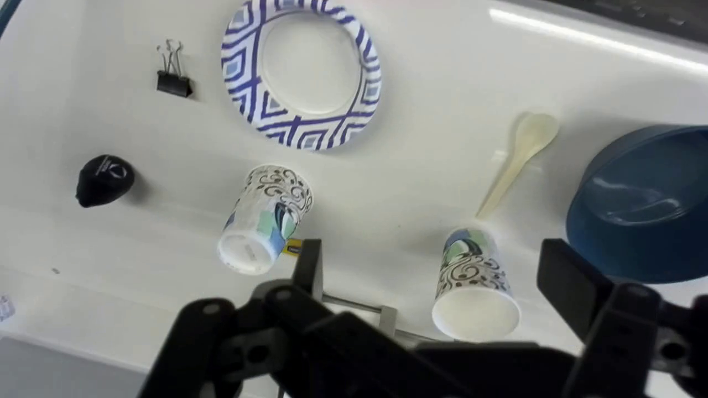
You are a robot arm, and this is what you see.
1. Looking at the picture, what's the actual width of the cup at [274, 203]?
Close to 6.7 cm.
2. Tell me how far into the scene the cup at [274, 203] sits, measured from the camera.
43.2 cm from the camera.
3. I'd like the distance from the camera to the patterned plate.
The patterned plate sits about 41.7 cm away.
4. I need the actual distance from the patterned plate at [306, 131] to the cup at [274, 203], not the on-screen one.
It's about 8.4 cm.
